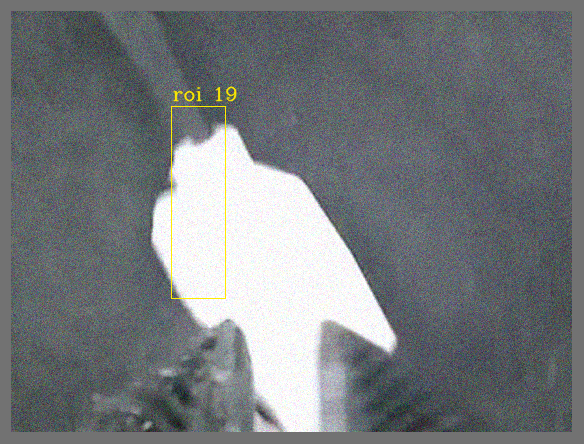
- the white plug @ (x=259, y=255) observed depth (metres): 0.140
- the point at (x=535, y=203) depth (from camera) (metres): 0.144
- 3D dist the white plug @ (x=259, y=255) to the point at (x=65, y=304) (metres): 0.036
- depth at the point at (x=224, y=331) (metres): 0.127
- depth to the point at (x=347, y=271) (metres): 0.146
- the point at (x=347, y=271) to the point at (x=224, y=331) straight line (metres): 0.029
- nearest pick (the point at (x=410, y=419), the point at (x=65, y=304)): point at (x=410, y=419)
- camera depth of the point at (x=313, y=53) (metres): 0.133
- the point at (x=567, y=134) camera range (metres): 0.139
